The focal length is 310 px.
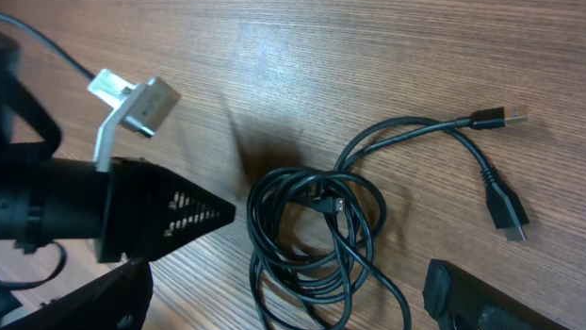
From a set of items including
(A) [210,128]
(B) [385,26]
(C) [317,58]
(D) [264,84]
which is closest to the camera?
(B) [385,26]

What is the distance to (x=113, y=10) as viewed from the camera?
41.6 centimetres

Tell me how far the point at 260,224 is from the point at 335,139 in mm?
101

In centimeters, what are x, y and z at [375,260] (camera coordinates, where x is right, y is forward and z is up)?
(6.9, 25.6, -8.0)

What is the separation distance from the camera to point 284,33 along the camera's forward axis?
29.7cm

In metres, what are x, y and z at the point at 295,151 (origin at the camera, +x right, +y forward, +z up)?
(0.002, 0.290, 0.013)

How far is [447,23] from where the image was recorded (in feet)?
0.765

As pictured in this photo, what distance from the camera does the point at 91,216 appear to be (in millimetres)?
201

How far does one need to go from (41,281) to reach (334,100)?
0.540 m

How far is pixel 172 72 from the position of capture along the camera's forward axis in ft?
1.193

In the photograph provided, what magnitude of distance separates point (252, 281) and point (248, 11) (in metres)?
0.274

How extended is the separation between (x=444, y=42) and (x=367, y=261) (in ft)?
0.587

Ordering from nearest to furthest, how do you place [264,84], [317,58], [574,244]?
[574,244] → [317,58] → [264,84]

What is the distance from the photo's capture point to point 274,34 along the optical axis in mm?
302

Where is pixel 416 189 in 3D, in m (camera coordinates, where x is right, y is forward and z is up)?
(0.098, 0.242, -0.019)

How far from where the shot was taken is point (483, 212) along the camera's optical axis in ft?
0.727

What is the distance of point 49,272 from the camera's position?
1.581 ft

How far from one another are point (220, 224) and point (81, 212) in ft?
0.325

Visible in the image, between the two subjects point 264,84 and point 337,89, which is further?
point 264,84

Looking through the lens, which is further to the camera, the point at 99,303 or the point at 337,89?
the point at 337,89

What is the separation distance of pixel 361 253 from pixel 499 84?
0.166 metres

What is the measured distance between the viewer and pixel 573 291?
7.85 inches
